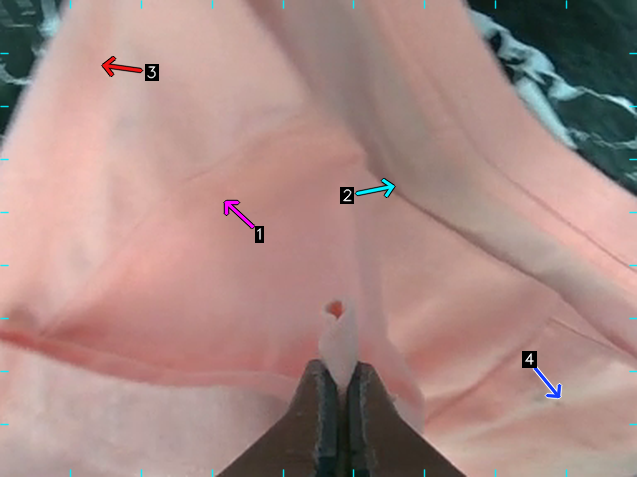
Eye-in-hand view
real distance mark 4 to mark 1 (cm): 12.6
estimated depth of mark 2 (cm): 20.9
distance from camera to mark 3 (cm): 21.3
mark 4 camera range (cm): 20.7
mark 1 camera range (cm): 21.6
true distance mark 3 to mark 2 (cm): 9.8
